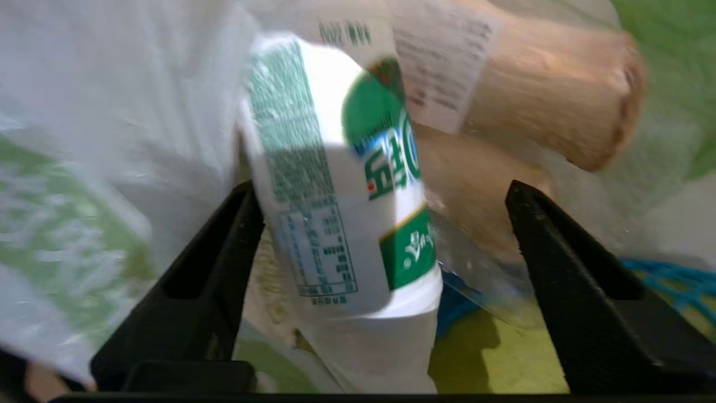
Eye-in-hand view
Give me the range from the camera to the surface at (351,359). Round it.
10 cm
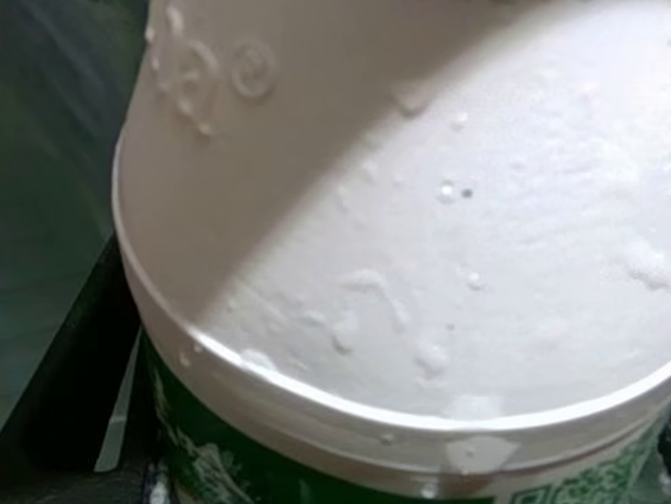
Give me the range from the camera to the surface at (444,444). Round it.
7 cm
